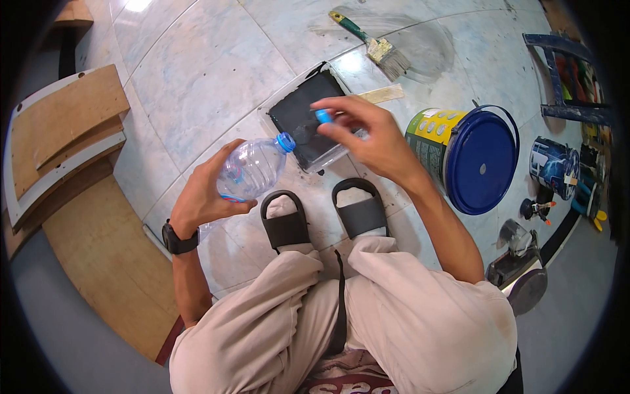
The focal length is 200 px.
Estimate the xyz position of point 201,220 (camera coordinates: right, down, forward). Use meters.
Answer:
(-0.169, 0.039, 0.271)

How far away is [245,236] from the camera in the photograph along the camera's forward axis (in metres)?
0.54

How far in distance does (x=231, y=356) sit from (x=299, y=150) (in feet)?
1.23

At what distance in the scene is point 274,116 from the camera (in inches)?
15.17

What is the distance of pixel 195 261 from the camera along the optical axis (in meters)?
0.29

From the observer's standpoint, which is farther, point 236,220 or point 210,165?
point 236,220

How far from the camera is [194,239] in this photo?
278 mm

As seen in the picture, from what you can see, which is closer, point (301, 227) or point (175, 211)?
point (175, 211)

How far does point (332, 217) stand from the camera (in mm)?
505

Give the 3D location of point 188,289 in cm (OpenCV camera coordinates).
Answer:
(-21.8, 16.3, 27.6)

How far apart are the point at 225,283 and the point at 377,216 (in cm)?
54.9

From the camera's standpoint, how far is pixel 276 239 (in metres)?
0.49

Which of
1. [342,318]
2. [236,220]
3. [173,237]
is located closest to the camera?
[173,237]

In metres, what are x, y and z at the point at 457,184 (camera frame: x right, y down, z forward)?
(0.222, -0.016, 0.256)

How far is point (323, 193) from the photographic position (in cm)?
48.1

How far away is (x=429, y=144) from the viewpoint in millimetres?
311

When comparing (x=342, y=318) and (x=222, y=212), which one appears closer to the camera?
(x=222, y=212)

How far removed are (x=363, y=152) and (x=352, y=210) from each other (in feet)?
0.76

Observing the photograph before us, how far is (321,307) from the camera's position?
330 millimetres

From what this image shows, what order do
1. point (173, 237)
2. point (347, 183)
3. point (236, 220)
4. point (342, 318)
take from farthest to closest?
point (236, 220), point (347, 183), point (342, 318), point (173, 237)

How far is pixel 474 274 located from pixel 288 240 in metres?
0.41

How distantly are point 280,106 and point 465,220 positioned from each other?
1.997 feet

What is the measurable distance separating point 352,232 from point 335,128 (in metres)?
0.28
